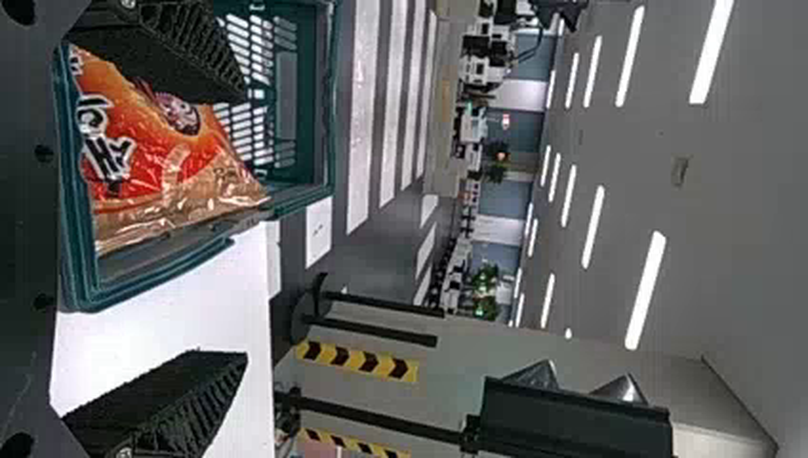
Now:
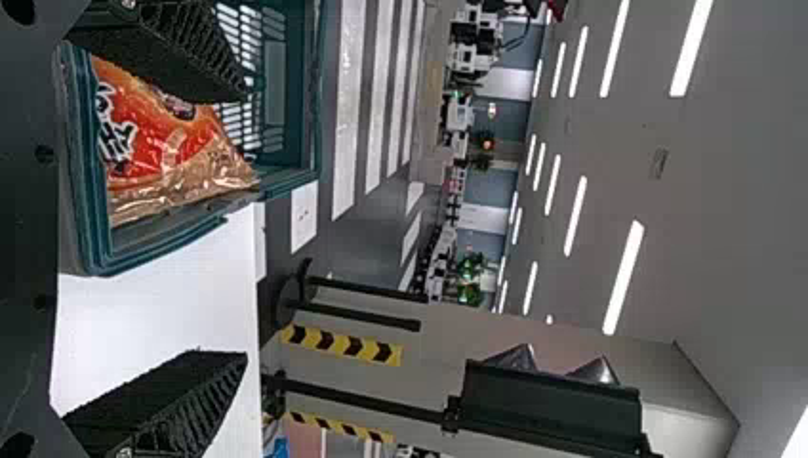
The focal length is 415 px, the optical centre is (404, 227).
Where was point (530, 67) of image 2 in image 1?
[543, 78]
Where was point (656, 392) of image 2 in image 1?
[685, 410]
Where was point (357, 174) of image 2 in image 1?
[371, 188]
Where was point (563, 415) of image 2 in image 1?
[588, 436]
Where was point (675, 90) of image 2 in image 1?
[695, 98]
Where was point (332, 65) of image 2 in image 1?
[346, 81]
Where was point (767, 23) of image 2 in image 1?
[791, 27]
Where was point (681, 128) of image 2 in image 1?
[702, 136]
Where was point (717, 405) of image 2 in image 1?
[753, 426]
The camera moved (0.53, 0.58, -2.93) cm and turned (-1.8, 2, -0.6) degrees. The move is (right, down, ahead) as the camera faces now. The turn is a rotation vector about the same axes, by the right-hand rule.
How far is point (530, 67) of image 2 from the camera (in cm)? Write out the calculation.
In image 1: (543, 78)
Lens distortion: small
Without the rotation = (543, 78) rotated by (1.8, -2, 0.6) degrees = (530, 66)
Parallax in y = 66 - 67 = -1 px, too small to triangulate
Depth by eye ≈ 1237.8 cm
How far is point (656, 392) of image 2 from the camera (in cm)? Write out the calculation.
In image 1: (685, 410)
Lens distortion: small
Without the rotation = (685, 410) rotated by (1.8, -2, 0.6) degrees = (659, 394)
Parallax in x = 659 - 656 = 3 px, too small to triangulate
Depth by eye ≈ 243.1 cm
